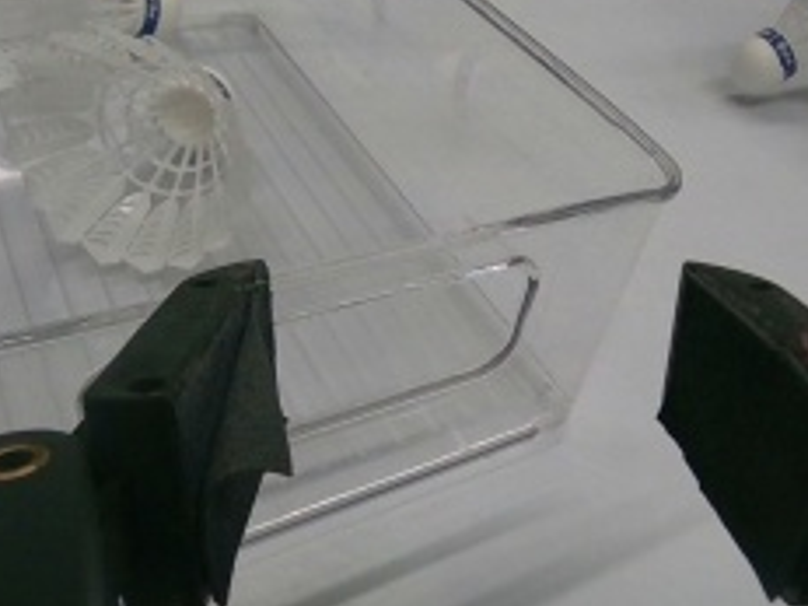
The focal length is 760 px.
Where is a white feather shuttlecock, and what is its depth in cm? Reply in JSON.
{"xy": [124, 148], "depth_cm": 23.9}
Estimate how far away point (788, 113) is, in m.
0.370
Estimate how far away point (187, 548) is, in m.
0.079
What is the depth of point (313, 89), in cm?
30.8
